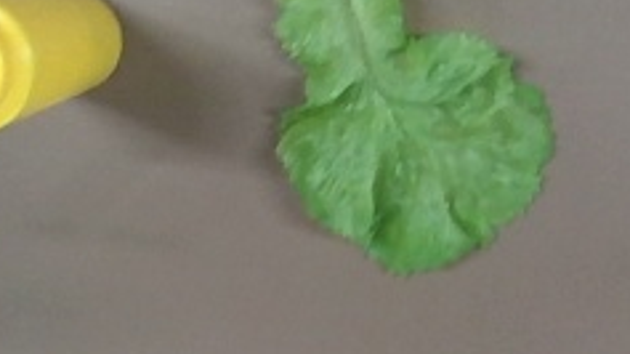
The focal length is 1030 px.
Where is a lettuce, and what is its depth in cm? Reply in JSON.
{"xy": [408, 126], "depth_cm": 47.3}
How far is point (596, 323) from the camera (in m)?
0.507
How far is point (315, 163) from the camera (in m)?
0.464
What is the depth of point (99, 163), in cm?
49.3
